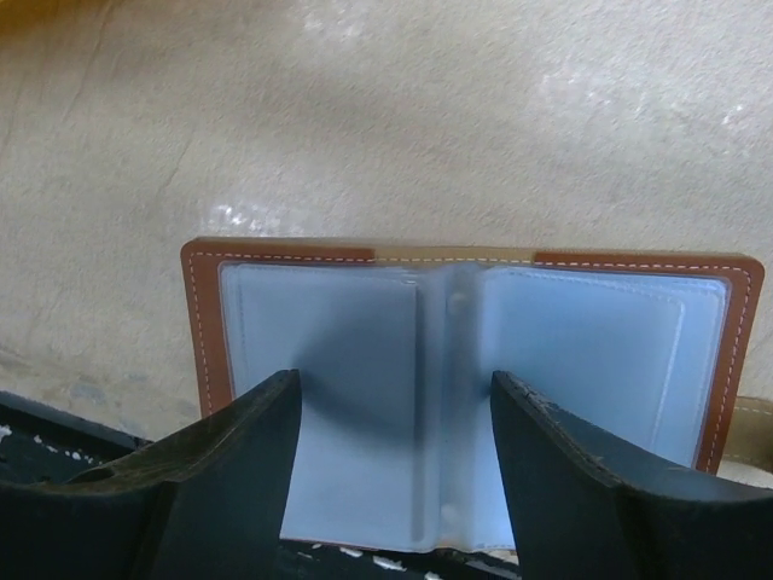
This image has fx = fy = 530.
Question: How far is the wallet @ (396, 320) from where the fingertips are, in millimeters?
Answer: 20 millimetres.

